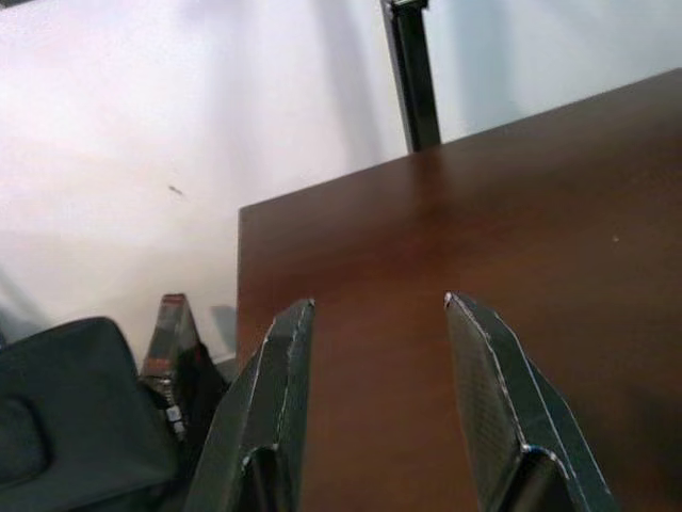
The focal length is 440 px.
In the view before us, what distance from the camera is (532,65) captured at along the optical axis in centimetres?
87.1

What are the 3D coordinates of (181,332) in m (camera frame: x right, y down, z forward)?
(-0.316, 0.155, 0.849)

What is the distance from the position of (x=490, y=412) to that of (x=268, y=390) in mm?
40

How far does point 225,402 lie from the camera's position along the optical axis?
7.5cm

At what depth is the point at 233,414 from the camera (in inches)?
2.84

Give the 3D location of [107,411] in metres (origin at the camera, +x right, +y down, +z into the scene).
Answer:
(-0.419, 0.281, 0.767)

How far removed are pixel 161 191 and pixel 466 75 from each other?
652 mm

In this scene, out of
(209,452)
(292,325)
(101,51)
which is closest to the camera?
(209,452)

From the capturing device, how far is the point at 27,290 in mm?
927

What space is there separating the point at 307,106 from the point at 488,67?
36.9 cm

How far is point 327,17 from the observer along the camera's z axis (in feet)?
2.547

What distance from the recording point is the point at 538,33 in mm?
838

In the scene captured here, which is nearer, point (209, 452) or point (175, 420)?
point (209, 452)

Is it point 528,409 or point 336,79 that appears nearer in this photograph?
point 528,409

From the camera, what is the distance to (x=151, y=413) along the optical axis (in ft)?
2.487

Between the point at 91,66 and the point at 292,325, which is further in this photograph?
the point at 91,66

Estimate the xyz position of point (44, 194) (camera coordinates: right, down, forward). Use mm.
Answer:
(-582, -113, 842)

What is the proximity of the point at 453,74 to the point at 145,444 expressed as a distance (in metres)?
0.900

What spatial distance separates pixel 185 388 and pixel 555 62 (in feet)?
3.178

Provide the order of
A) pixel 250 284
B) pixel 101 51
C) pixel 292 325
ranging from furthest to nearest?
pixel 101 51, pixel 250 284, pixel 292 325

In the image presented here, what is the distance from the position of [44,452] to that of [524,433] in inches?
38.30

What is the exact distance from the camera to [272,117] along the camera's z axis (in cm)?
83.7

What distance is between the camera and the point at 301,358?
0.283ft
